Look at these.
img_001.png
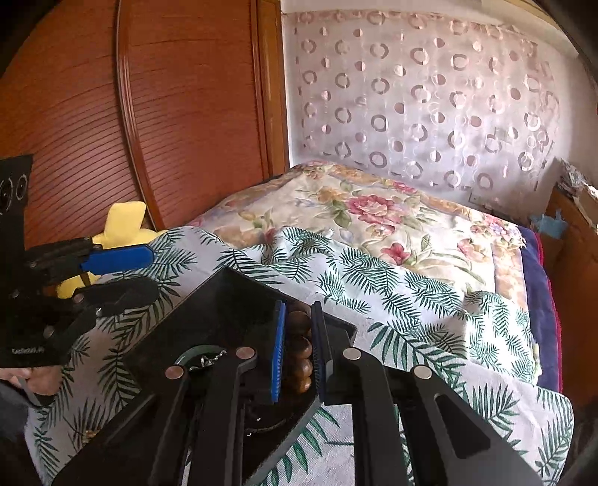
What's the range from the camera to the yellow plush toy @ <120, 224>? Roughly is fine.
48 centimeters
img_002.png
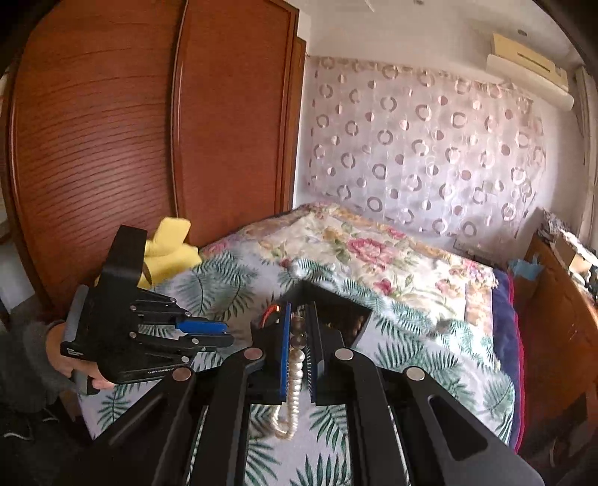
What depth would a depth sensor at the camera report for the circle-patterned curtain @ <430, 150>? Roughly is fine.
157 centimeters
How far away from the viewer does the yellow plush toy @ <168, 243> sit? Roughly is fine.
65 centimeters
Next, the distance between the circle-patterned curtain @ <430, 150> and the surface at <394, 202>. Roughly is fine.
60 centimeters
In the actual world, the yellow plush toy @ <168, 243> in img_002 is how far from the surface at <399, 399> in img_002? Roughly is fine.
75 centimeters
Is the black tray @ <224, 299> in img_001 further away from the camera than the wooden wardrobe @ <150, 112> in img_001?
No
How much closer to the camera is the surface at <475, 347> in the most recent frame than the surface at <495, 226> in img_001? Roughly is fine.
22 centimeters
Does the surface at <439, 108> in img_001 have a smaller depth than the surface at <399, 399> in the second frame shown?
No
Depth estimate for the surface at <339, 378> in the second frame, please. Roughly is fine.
7 centimeters
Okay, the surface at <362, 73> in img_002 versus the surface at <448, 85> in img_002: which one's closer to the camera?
The surface at <448, 85> in img_002
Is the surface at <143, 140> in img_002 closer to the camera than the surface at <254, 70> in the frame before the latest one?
Yes
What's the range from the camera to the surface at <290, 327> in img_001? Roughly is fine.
12 centimeters
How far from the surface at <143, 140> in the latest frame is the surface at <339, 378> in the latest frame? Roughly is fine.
98 centimeters
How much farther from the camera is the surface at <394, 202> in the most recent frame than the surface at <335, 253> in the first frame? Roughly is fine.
125 centimeters
